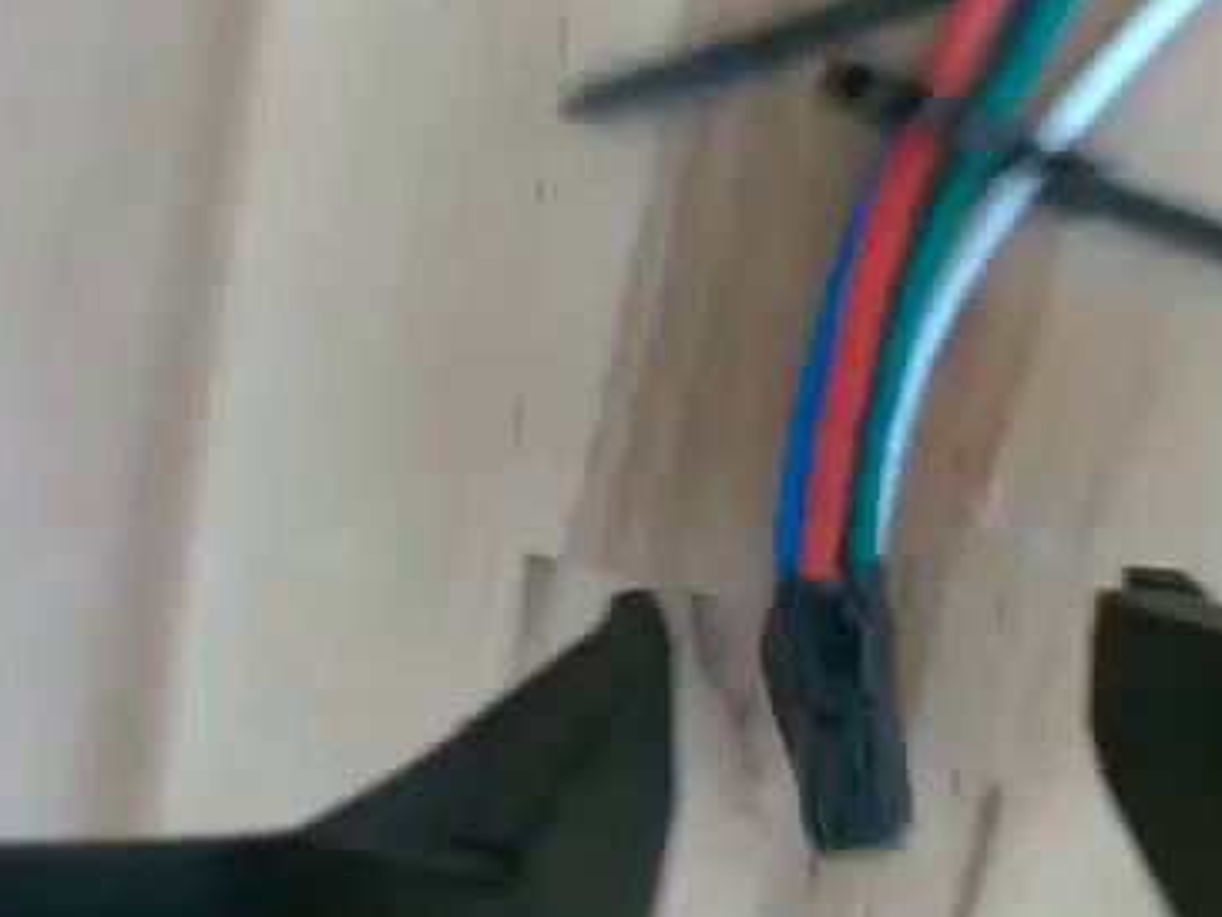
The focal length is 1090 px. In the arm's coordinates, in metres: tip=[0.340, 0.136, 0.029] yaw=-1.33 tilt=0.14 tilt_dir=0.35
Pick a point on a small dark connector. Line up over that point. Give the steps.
Small dark connector: pixel (840, 710)
Spot straight below the gripper: (863, 535)
Offset right in the image ≈ -0.003 m
Offset up in the image ≈ -0.023 m
Image right, in the arm's axes = (cos(yaw), sin(yaw)) = (cos(-1.33), sin(-1.33)) = (0.238, -0.971)
Image up, in the arm's axes = (-sin(yaw), cos(yaw)) = (0.971, 0.238)
Move = offset right × image right + offset up × image up = -0.003 × (0.238, -0.971) + (-0.023) × (0.971, 0.238) = (-0.023, -0.003) m
Goal = tip + move = (0.340, 0.136) + (-0.023, -0.003) = (0.317, 0.133) m
Distance to move = √((-0.023)² + (-0.003)²) = 0.023 m
Lined up already (within 0.02 m)? 0.023 ≥ 0.02, so no
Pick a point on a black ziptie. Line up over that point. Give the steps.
Black ziptie: pixel (1062, 169)
Spot straight below the gripper: (863, 535)
Offset right in the image ≈ 0.023 m
Offset up in the image ≈ 0.045 m
Image right, in the arm's axes = (cos(yaw), sin(yaw)) = (cos(-1.33), sin(-1.33)) = (0.238, -0.971)
Image up, in the arm's axes = (-sin(yaw), cos(yaw)) = (0.971, 0.238)
Move = offset right × image right + offset up × image up = 0.023 × (0.238, -0.971) + 0.045 × (0.971, 0.238) = (0.049, -0.012) m
Goal = tip + move = (0.340, 0.136) + (0.049, -0.012) = (0.389, 0.124) m
Distance to move = √(0.049² + (-0.012)²) = 0.050 m
Lined up already (within 0.02 m)? 0.050 ≥ 0.02, so no
